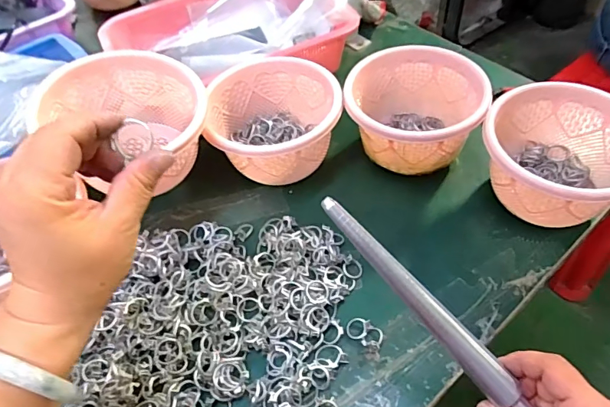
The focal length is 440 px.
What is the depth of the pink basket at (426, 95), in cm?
48.2
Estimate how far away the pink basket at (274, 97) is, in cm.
48.9
